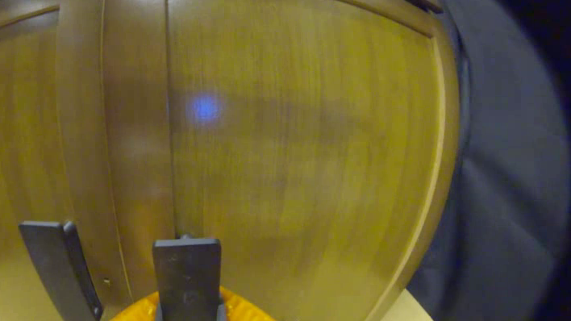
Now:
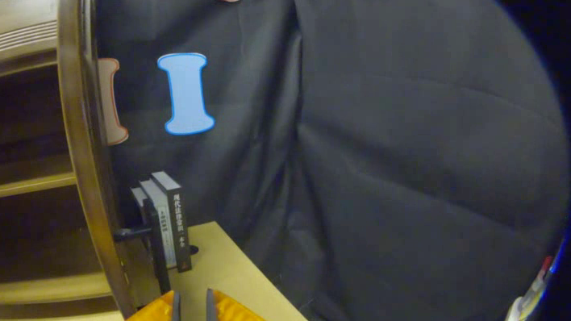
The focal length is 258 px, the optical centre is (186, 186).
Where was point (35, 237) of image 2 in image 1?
hidden
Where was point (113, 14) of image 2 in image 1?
hidden
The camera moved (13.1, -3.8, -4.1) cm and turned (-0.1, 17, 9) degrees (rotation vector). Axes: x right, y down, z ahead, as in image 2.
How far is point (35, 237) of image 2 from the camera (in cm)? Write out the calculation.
Match in image 1: hidden, so can't triangulate
Estimated depth ≈ 71.3 cm
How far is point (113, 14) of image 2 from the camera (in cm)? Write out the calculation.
Match in image 1: hidden, so can't triangulate
Estimated depth ≈ 64.0 cm
